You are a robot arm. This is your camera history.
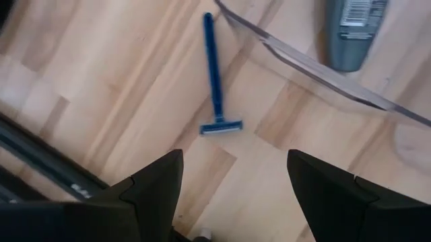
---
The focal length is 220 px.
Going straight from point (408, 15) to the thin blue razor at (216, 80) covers 18.0 cm.
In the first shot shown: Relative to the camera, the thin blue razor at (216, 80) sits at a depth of 20.9 cm.
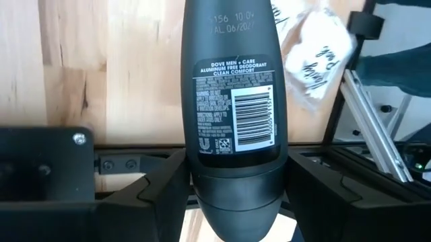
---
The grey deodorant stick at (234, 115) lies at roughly 7.6 cm from the camera.
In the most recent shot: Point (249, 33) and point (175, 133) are 17.9 cm apart.
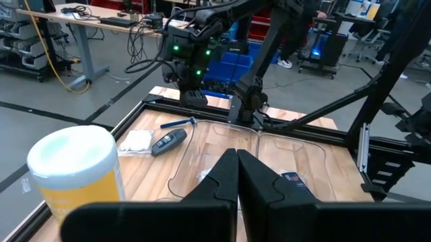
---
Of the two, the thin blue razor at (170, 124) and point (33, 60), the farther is point (33, 60).
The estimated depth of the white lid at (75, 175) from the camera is 27.5 cm.
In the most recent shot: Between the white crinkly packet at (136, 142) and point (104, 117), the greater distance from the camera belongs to point (104, 117).
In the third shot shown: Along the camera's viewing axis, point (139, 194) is 49.6 cm out.
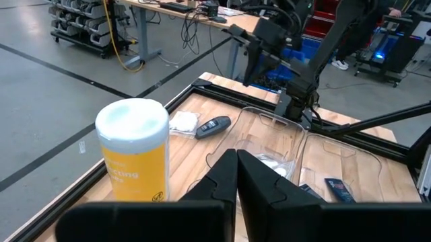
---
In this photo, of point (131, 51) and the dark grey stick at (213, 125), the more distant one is point (131, 51).
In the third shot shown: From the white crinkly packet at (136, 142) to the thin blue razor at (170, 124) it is 13.1 cm.
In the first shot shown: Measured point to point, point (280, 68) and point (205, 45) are 7.6 cm apart.
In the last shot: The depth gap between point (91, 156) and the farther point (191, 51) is 180.8 cm.
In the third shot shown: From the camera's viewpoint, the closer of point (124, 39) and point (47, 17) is point (47, 17).
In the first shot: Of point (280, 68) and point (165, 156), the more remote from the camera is point (280, 68).
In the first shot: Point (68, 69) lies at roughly 23.2 cm from the camera.
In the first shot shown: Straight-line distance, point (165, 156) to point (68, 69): 20.7 cm.
